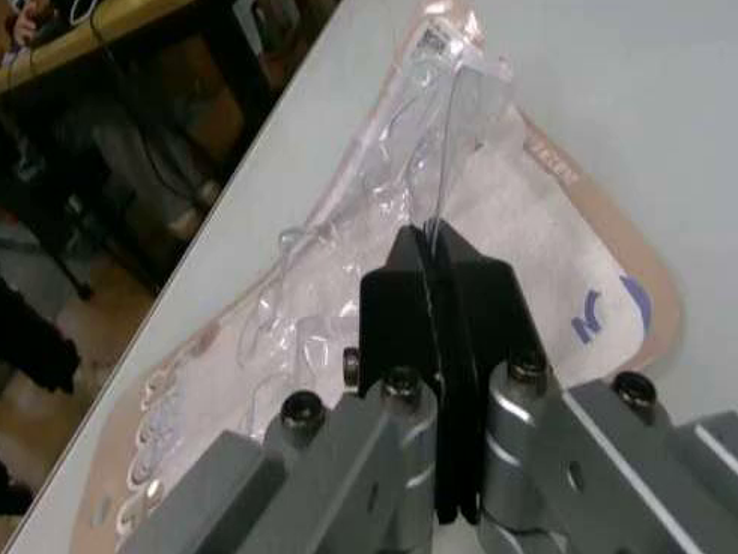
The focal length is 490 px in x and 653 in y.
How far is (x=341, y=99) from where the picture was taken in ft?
0.839

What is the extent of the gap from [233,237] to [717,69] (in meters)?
0.195

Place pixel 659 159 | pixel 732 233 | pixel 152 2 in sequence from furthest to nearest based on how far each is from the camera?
pixel 152 2 > pixel 659 159 > pixel 732 233

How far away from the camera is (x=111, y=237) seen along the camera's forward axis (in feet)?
5.539

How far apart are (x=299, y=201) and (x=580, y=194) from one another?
0.397 feet

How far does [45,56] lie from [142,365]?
1.193 meters

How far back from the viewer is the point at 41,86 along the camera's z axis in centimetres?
123.5

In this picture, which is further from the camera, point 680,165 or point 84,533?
point 84,533

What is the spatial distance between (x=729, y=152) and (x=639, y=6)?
72mm

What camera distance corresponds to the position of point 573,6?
20.0cm

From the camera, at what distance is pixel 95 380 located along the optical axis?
5.573 feet

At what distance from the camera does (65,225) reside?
5.356ft

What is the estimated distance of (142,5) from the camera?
2.889 ft

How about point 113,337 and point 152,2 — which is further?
point 113,337

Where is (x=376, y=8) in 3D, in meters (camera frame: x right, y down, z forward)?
(0.005, -0.126, 0.299)

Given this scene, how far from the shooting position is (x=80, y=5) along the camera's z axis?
1102mm

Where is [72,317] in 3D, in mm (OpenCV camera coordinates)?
(-1222, 125, 2028)

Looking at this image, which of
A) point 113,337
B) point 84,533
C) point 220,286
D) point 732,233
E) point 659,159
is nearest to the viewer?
point 732,233

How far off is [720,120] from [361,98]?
0.156 meters

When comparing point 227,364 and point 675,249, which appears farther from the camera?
point 227,364

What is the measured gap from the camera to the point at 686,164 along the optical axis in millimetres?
135

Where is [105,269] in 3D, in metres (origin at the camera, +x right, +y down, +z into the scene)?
(-1.124, -0.024, 2.095)

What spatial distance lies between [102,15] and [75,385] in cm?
111.2
